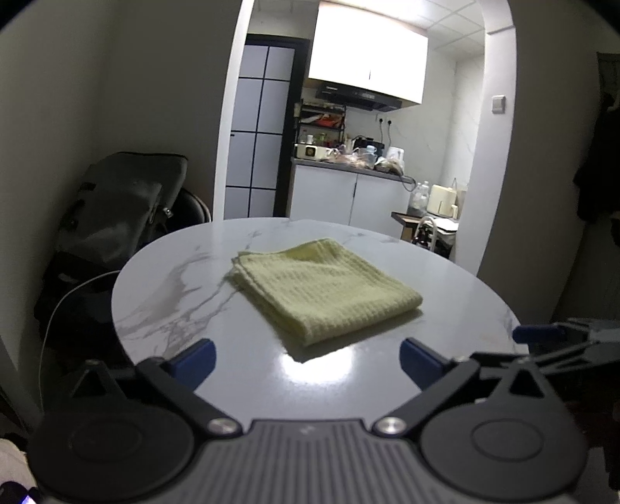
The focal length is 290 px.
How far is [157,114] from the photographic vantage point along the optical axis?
30.60 inches

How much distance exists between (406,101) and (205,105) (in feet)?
6.352

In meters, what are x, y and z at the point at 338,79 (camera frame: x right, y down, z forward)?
(0.249, -1.542, 1.897)

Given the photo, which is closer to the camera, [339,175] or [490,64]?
[490,64]

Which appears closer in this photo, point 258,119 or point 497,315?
point 497,315

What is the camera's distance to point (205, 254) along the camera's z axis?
1.316ft

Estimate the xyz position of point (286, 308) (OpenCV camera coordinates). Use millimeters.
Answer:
(-19, 33, 267)

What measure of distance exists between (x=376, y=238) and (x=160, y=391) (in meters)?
0.578

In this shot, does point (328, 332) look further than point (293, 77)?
No

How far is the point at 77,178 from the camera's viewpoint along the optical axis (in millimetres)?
688

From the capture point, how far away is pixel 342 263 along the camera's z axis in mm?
398

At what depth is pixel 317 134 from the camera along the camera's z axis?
2.359 m

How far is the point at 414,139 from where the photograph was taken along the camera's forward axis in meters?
2.511

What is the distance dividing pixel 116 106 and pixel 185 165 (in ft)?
1.345

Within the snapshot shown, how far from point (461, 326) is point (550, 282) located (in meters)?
1.619

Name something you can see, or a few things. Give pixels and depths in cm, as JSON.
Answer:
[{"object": "kitchen counter", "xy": [323, 192], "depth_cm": 218.5}, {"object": "pale yellow waffle-weave towel", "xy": [323, 289], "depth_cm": 32.3}, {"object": "dark bag", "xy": [116, 209], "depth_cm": 65.3}, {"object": "round white marble table", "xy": [186, 294], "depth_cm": 29.5}]

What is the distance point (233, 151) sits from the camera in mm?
2465

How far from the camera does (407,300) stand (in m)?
0.318
